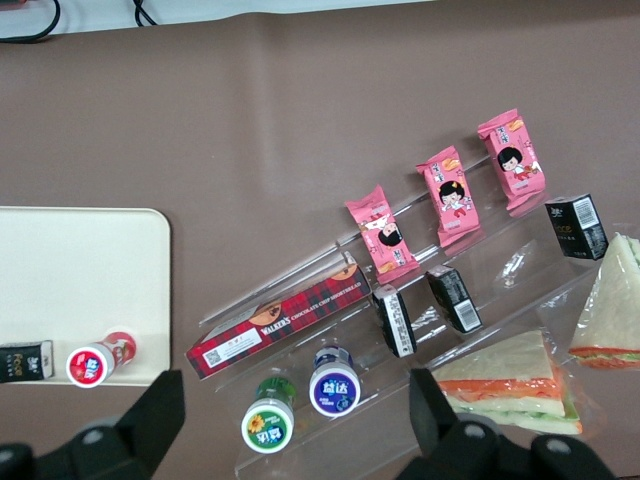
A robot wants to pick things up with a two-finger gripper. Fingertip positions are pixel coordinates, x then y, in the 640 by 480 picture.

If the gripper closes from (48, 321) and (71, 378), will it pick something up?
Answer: No

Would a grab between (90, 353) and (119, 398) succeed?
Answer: No

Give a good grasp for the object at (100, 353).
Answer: [[87, 336], [114, 382]]

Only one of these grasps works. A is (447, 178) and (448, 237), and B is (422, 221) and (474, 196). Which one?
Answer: B

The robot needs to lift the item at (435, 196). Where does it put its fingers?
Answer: [[419, 210], [471, 188]]

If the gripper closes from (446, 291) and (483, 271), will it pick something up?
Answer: No

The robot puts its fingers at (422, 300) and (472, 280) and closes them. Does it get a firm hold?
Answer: Yes

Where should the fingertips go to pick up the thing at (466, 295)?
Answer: [[431, 306], [469, 288]]

